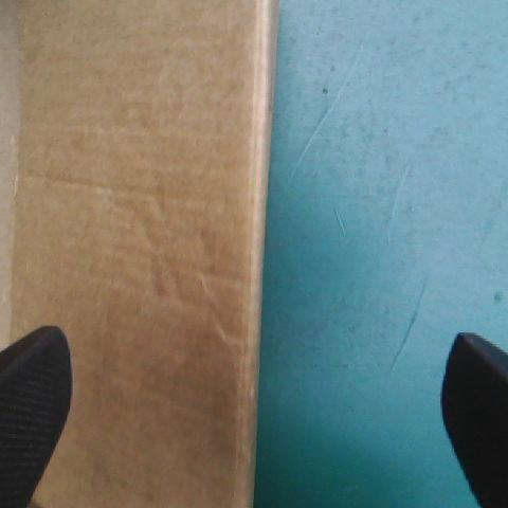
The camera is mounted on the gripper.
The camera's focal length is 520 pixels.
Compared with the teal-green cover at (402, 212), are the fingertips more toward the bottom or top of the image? Bottom.
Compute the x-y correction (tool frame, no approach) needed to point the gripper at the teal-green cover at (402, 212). 63 millimetres to the right, 0 millimetres up.
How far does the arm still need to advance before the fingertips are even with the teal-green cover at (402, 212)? 112 millimetres.
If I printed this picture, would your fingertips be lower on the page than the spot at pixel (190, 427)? No.
